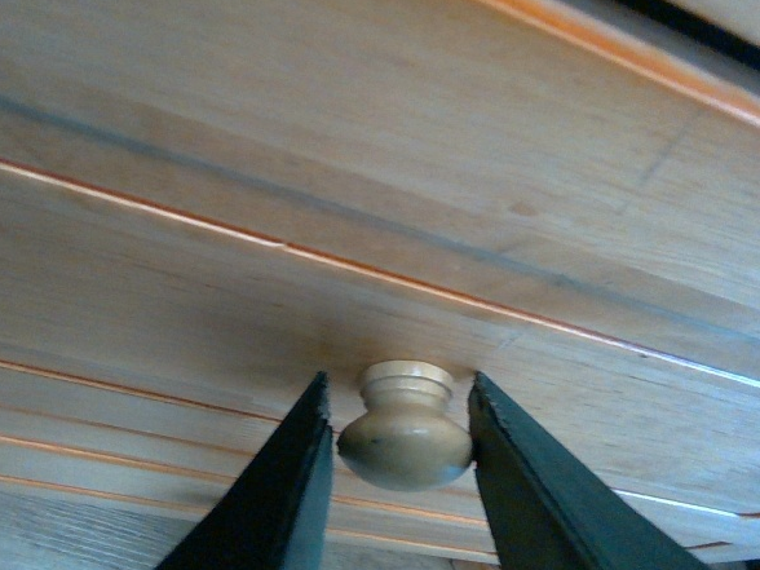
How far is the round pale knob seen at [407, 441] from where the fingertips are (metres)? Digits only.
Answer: 0.017
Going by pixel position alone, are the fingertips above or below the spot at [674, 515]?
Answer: above
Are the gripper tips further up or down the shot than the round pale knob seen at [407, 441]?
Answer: up
